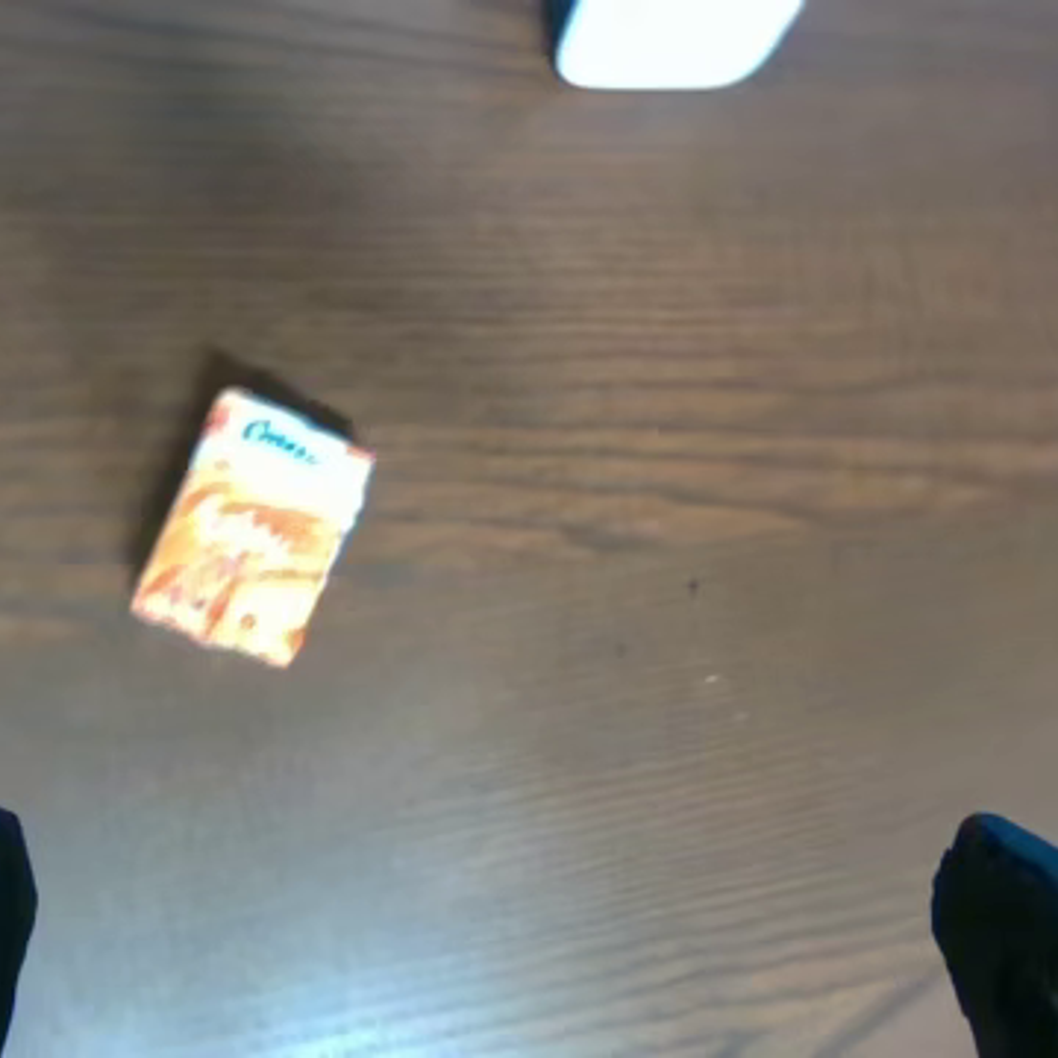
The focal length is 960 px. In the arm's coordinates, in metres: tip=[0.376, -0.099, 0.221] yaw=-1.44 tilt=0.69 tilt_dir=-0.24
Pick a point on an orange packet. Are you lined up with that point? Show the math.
Orange packet: at (265, 512)
Spot straight below the gripper: (275, 752)
Gap right in the picture ≈ -0.009 m
Gap up in the picture ≈ 0.074 m
Picture right, in the arm's axes = (cos(yaw), sin(yaw)) = (cos(-1.44), sin(-1.44)) = (0.130, -0.991)
Picture up, in the arm's axes = (-sin(yaw), cos(yaw)) = (0.991, 0.130)
Move = gap right × picture right + gap up × picture up = -0.009 × (0.130, -0.991) + 0.074 × (0.991, 0.130) = (0.072, 0.019) m
Goal = tip + move = (0.376, -0.099) + (0.072, 0.019) = (0.448, -0.080) m
Distance to move = √(0.072² + 0.019²) = 0.074 m
Lined up (within 0.02 m)? 0.074 ≥ 0.02, so no
